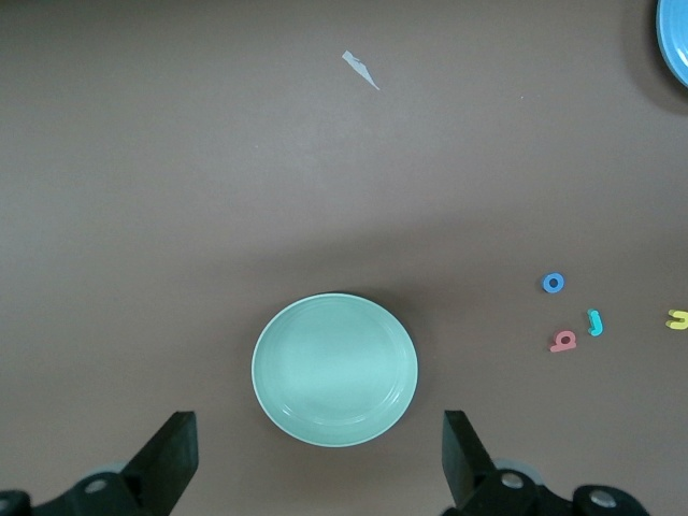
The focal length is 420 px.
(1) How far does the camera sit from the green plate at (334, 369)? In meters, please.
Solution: 0.516 m
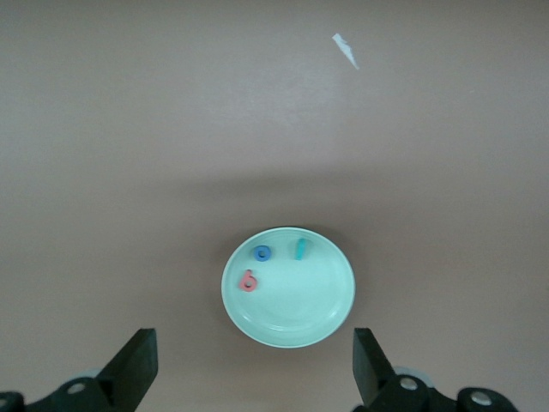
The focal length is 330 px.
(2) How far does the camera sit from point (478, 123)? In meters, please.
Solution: 0.462 m
